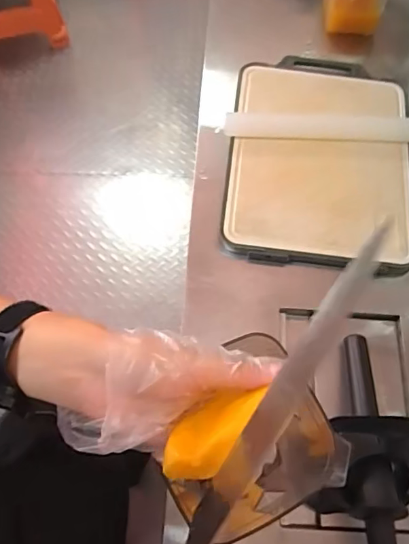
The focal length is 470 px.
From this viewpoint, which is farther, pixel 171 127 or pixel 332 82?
pixel 171 127

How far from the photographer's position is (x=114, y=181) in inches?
66.07

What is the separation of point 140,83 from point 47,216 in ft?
2.224

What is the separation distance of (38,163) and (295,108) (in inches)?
45.87

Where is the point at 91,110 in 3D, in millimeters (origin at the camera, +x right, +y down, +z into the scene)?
(-437, -626, 1811)

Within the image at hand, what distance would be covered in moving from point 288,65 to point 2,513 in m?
0.802

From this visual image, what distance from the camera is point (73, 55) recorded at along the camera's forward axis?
74.89 inches

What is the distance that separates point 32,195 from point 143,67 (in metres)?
0.721

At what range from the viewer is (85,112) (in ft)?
5.922

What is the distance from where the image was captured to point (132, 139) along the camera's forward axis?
5.654 feet

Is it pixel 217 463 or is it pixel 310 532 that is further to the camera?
pixel 310 532

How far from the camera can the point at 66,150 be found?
1733mm

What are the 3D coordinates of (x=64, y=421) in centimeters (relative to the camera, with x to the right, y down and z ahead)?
(-8.9, 9.5, 30.7)

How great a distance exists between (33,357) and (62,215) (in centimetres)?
136.3

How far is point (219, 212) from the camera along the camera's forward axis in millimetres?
727

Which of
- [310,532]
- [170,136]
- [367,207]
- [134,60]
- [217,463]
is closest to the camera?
[217,463]

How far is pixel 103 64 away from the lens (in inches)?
76.01

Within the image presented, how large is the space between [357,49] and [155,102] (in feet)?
3.411

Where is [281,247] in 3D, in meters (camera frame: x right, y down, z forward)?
(0.116, -0.038, 0.696)

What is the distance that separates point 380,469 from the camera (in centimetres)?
55.3

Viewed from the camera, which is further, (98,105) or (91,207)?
(98,105)

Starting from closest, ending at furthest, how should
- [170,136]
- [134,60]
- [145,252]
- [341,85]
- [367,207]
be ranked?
[367,207] → [341,85] → [145,252] → [170,136] → [134,60]

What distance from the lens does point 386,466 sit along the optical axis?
0.555m
